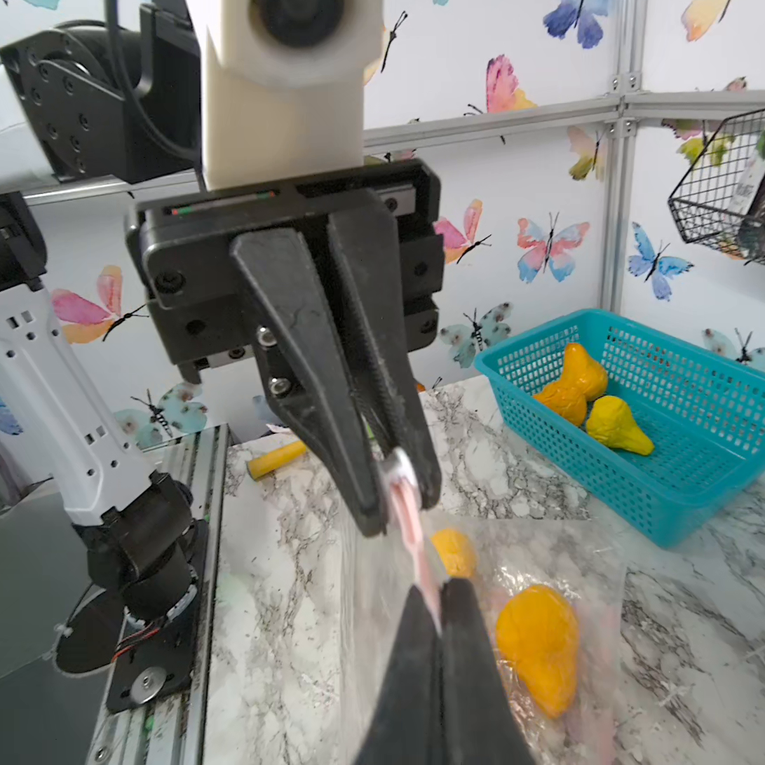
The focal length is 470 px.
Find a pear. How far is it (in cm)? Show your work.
Pixel: (540, 644)
Edge pixels: (515, 672), (578, 626)
Apparent size = √((578 − 515)² + (672 − 626)²) = 78 px
Actual size ≈ 6.2 cm
Depth = focal length × actual size ÷ apparent size = 470 × 6.2 ÷ 78 = 37.4 cm
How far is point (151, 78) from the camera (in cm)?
18.2
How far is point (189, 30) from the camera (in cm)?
18.0
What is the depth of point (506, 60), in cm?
71.2
